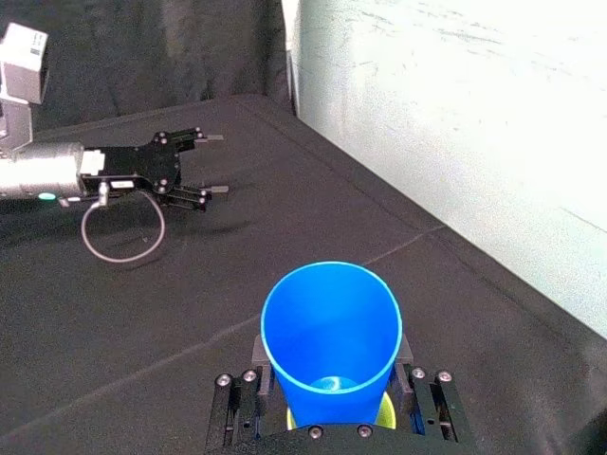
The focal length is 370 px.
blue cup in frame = yes
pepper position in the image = pepper not found
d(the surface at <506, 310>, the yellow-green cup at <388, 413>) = 0.231 m
